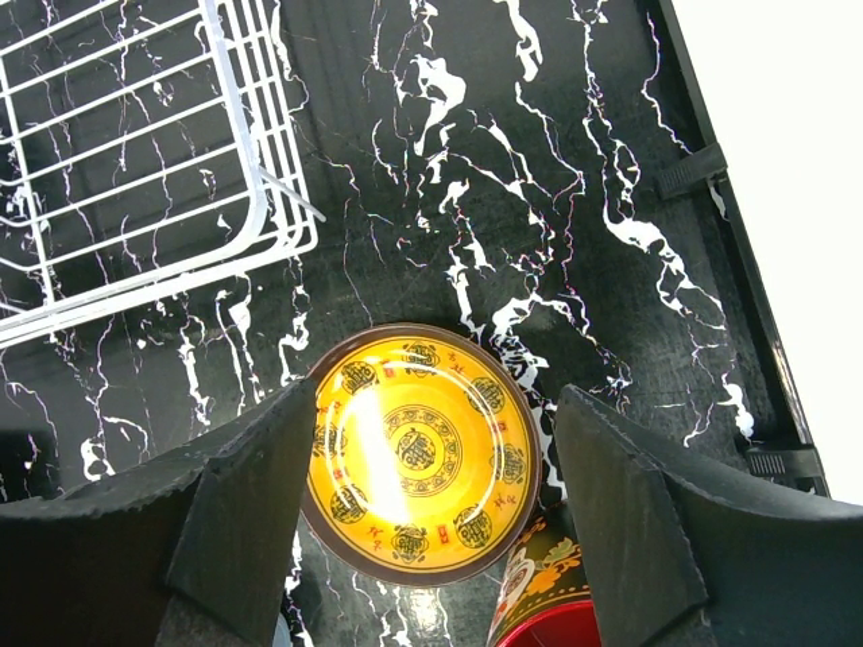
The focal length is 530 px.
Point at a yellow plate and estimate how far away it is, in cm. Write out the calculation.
Pixel: (424, 472)
Edges: (415, 584), (432, 328)
Size in pixels = sqrt((432 - 415)^2 + (584 - 328)^2) = 257 px
Actual size: about 14.8 cm
Depth = focal length * actual size / size in pixels = 530 * 14.8 / 257 = 30.5 cm
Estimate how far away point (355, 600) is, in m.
0.329
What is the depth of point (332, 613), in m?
0.333
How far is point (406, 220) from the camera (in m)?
0.314
